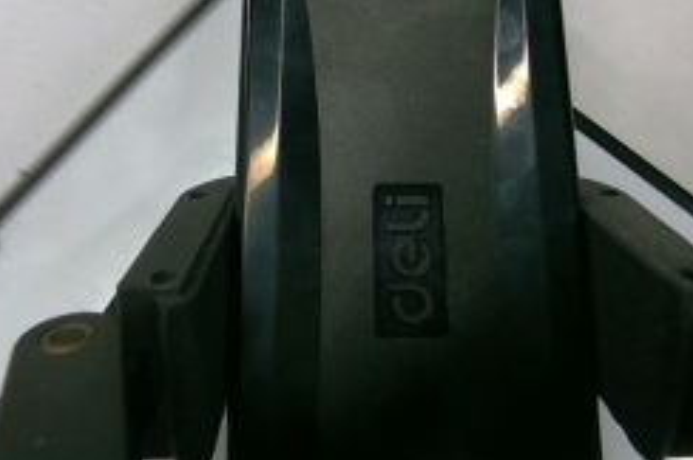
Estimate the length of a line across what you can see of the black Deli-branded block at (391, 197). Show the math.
Physical span ≈ 4.3 cm
Opposite edges: (239, 197), (575, 197)
Apparent span = 575 − 239 = 336 px
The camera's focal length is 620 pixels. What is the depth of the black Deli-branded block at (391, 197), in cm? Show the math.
Distance from the camera = focal length × physical span ÷ apparent span = 620 × 4.3 ÷ 336 = 7.9 cm
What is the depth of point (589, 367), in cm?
7.5
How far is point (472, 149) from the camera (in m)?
0.08
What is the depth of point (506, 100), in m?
0.08
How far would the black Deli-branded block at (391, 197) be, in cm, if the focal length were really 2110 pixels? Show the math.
Distance from the camera = focal length × physical span ÷ apparent span = 2110 × 4.3 ÷ 336 = 27.0 cm
